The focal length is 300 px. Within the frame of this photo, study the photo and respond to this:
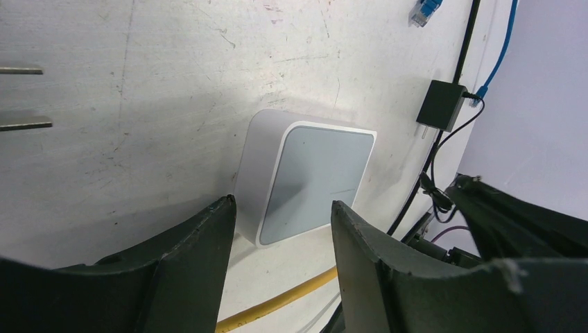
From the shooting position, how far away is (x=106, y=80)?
0.093 m

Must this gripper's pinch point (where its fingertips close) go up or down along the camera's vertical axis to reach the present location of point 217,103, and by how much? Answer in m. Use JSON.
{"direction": "up", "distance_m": 0.045}

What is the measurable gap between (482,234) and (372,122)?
119mm

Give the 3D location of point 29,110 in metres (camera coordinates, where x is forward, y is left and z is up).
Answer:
(0.082, 0.072, 0.016)

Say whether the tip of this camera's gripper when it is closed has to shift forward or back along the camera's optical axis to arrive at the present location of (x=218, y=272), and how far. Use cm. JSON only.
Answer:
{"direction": "back", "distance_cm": 3.1}

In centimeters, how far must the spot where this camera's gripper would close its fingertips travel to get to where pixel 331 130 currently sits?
4.7

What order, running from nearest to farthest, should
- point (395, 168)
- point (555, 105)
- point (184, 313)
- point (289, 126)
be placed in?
point (184, 313) < point (289, 126) < point (395, 168) < point (555, 105)

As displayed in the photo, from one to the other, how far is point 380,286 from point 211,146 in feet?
0.314

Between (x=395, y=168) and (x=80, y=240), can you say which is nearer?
(x=80, y=240)

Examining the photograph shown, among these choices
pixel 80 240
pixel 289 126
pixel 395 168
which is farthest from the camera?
pixel 395 168

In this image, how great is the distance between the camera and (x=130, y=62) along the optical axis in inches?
3.78

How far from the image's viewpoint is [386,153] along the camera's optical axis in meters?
0.304

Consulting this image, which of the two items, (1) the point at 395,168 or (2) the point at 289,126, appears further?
(1) the point at 395,168

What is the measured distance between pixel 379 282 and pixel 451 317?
2.3 cm

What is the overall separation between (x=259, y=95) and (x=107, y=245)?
90 millimetres

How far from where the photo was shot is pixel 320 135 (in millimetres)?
154

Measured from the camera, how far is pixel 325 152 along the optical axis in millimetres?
164

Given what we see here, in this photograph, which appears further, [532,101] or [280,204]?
[532,101]

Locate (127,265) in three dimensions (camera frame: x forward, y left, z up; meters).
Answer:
(0.068, 0.038, -0.022)

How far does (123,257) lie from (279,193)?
79mm

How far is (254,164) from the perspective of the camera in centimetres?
14.4

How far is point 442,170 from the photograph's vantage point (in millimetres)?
557

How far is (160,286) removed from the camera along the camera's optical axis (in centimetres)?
6.8

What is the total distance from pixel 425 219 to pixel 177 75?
582 millimetres

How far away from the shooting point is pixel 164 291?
0.071 m

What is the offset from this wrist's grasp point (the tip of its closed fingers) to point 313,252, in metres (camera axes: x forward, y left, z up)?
(0.108, -0.023, -0.053)

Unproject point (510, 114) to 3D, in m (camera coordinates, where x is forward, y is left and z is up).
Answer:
(0.627, -0.462, 0.117)
